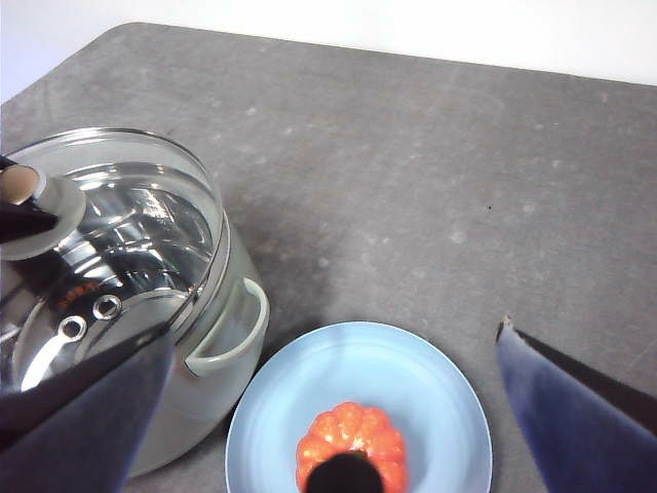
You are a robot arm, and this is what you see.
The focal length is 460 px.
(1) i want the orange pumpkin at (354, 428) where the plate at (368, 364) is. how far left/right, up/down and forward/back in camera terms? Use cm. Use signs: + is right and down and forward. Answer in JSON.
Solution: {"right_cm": 1.5, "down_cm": -2.3, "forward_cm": 8.5}
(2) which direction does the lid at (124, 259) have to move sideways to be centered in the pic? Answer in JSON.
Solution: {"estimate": "right"}
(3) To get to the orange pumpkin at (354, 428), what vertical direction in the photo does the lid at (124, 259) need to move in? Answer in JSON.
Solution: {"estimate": "down"}
